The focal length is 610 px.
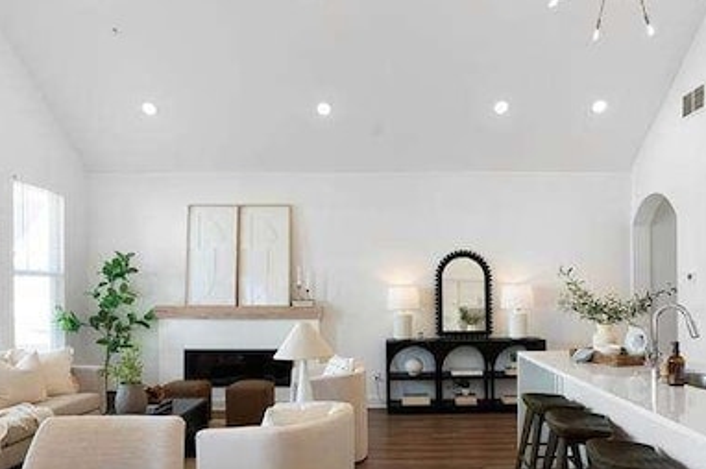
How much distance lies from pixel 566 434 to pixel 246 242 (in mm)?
4984

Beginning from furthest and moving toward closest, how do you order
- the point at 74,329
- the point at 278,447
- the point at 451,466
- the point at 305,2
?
the point at 74,329 > the point at 305,2 > the point at 451,466 > the point at 278,447

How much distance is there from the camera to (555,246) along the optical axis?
7.32 m

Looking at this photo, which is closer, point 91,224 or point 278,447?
point 278,447

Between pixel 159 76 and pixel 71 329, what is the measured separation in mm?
2837

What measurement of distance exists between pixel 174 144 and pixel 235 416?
10.7ft

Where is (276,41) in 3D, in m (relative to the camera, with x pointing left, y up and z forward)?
(0.71, 1.81, 6.06)

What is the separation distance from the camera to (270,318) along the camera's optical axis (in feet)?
23.6

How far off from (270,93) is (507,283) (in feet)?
11.4

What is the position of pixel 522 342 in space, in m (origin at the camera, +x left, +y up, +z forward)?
(-1.96, -1.25, 6.89)

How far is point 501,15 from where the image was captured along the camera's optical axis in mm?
5708

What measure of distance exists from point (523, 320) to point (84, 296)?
17.1 feet

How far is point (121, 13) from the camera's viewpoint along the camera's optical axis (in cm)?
590

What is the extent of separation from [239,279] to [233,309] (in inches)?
14.9

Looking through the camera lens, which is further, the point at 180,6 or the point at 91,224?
the point at 91,224

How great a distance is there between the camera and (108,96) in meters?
6.78

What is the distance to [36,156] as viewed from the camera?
666cm

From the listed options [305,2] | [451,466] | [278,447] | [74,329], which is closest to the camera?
[278,447]

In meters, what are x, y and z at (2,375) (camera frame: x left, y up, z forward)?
(2.81, -1.15, 5.07)

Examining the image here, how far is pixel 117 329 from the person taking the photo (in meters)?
7.06

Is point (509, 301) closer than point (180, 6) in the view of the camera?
No

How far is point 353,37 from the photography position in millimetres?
5987

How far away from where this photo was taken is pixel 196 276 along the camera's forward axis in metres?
7.43
